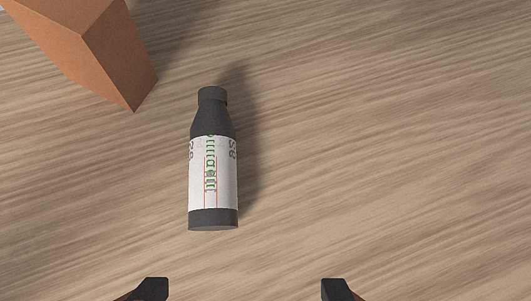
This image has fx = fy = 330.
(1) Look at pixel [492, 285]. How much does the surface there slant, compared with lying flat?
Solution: 0 deg
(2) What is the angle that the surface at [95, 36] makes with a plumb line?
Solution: 0 deg
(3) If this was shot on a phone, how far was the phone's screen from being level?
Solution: 19 deg
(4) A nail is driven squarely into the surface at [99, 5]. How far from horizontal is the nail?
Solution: 90 deg
